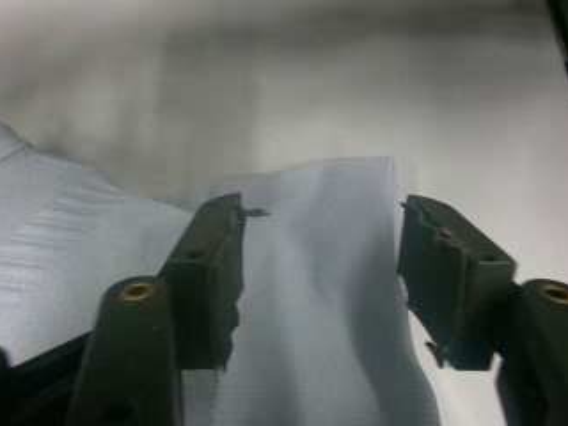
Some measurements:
### From the camera's point of view, which is nearer: the point at (423,109) or the point at (242,348)?
The closer one is the point at (242,348).

### Let me know the depth of the point at (258,205).
Looks like 16.5 centimetres.

### Depth difference? the point at (283,61) vs. the point at (485,149).
2.5 centimetres.

### Would the point at (261,219) be more than 30 centimetres from the camera in this shot?
no

### Tell me the distance from the viewpoint to the point at (373,78).
I'd say 17.8 centimetres.

